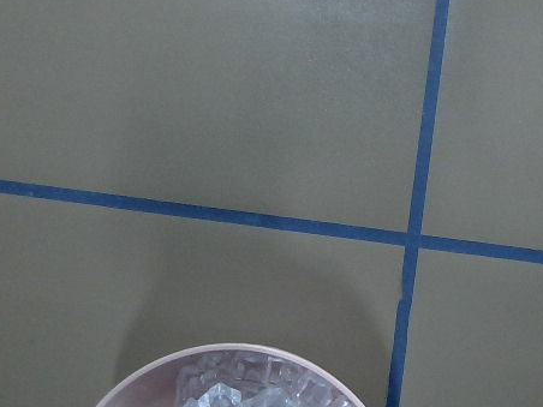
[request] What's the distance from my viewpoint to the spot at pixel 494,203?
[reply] about 40.2 cm
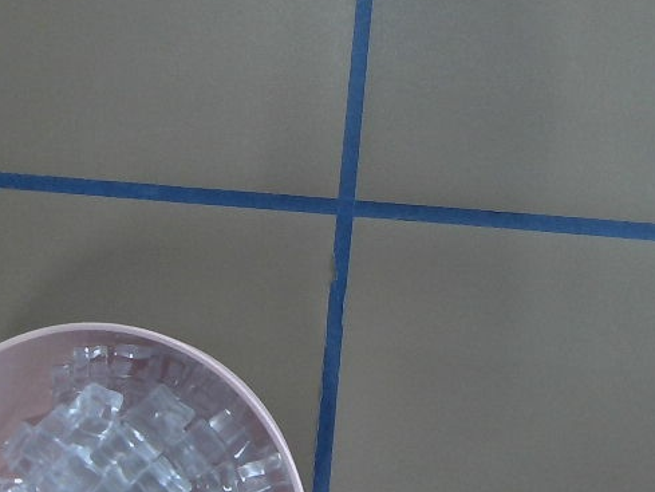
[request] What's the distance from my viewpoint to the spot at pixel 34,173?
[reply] about 38.9 cm
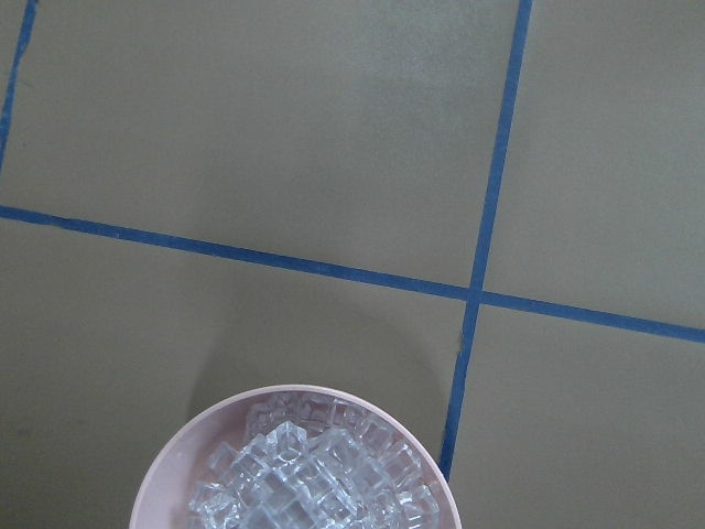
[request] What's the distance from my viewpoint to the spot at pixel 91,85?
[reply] about 42.0 cm
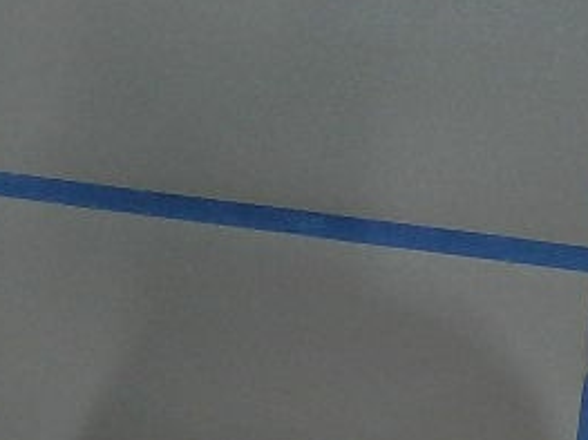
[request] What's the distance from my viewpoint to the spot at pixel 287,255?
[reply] about 42.1 cm
